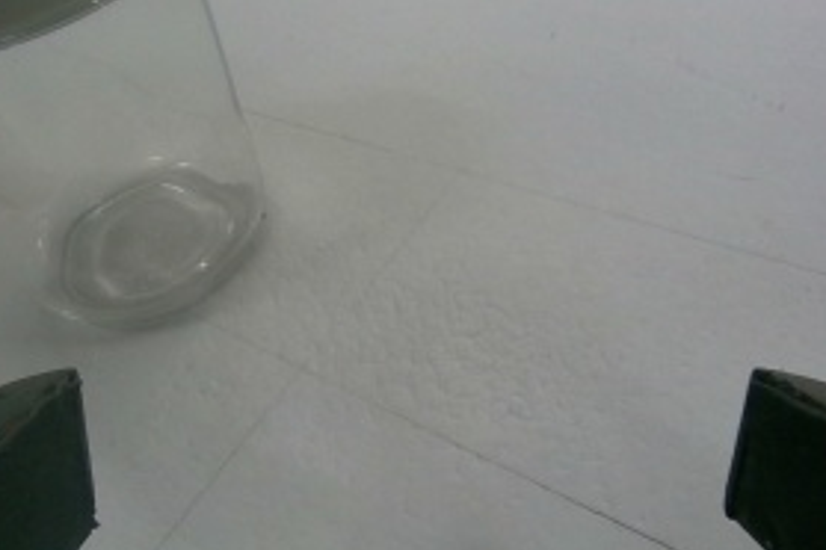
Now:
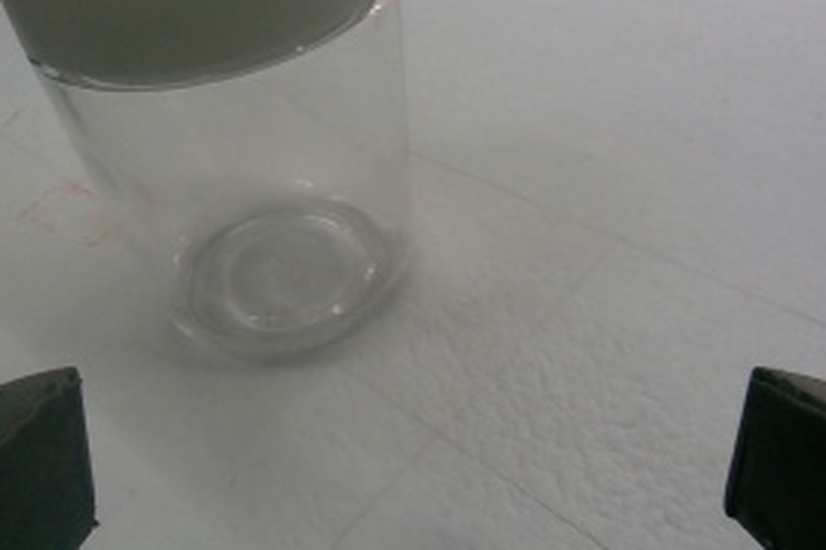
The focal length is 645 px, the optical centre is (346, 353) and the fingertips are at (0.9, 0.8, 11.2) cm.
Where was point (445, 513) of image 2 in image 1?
[311, 437]
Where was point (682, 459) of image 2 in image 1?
[523, 357]
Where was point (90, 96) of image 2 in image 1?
out of view
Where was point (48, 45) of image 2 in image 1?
out of view
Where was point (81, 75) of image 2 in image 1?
out of view
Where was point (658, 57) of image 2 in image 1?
[491, 3]
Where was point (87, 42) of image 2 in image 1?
out of view
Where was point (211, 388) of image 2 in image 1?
[87, 360]
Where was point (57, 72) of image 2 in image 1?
out of view
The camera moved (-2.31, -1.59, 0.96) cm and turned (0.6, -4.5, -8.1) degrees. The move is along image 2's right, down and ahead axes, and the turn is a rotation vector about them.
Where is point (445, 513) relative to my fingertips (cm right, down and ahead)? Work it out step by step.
Match in image 1: (311, 437)
Lens distortion: small
Without the rotation = (311, 437) rotated by (-0.6, 4.5, 8.1) degrees = (350, 441)
Disparity in x = 350 - 445 = -95 px
Pixels from centre = 350 - 346 = 4 px
Depth = (focal length * move right - pixels from centre * move ahead) / disparity = (645 * (-2.31) - 4 * 0.96) / (-95) = (-1489.95 - 3.84) / (-95) = -1493.79 / (-95) = 15.7 cm
Right of the camera = (x - centre x) * depth / focal length = (445 - 346) * 15.7 / 645 = 2.4 cm
Down from the camera = (y - centre y) * depth / focal length = (513 - 353) * 15.7 / 645 = 3.9 cm
From the fingertips = (right, down, depth) - fingertips = (2.4, 3.9, 15.7) - (0.9, 0.8, 11.2) = (1.5, 3.1, 4.5) cm
Between the fingers? no
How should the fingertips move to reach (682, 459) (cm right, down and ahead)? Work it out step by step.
Match in image 1: (523, 357)
Lens distortion: small
Without the rotation = (523, 357) rotated by (-0.6, 4.5, 8.1) degrees = (576, 393)
Disparity in x = 576 - 682 = -106 px
Pixels from centre = 576 - 346 = 230 px
Depth = (focal length * move right - pixels from centre * move ahead) / disparity = (645 * (-2.31) - 230 * 0.96) / (-106) = (-1489.95 - 220.8) / (-106) = -1710.75 / (-106) = 16.1 cm
Right of the camera = (x - centre x) * depth / focal length = (682 - 346) * 16.1 / 645 = 8.4 cm
Down from the camera = (y - centre y) * depth / focal length = (459 - 353) * 16.1 / 645 = 2.6 cm
From the fingertips = (right, down, depth) - fingertips = (8.4, 2.6, 16.1) - (0.9, 0.8, 11.2) = (7.5, 1.8, 4.9) cm
Between the fingers? no
